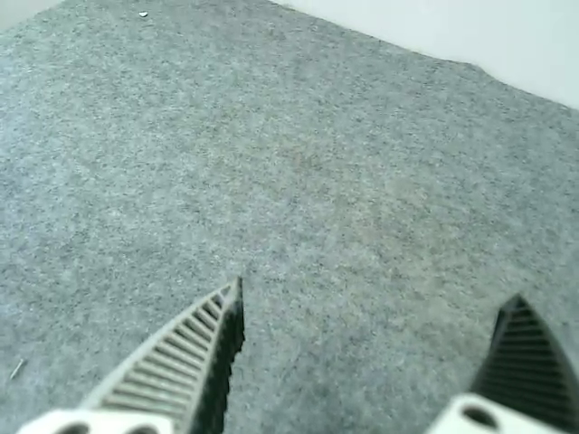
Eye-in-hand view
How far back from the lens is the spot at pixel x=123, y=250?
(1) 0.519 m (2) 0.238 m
(2) 0.238 m
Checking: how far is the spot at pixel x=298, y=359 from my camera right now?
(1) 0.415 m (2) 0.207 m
(2) 0.207 m
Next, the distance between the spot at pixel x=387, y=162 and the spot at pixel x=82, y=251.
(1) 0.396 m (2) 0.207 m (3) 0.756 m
(2) 0.207 m
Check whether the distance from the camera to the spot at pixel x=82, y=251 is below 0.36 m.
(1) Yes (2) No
(1) Yes
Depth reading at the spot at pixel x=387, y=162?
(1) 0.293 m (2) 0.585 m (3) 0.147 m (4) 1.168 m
(1) 0.293 m
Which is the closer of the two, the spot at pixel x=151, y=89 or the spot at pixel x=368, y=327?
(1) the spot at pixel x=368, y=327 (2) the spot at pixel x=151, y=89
(1) the spot at pixel x=368, y=327
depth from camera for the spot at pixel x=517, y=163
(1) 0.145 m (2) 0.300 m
(2) 0.300 m
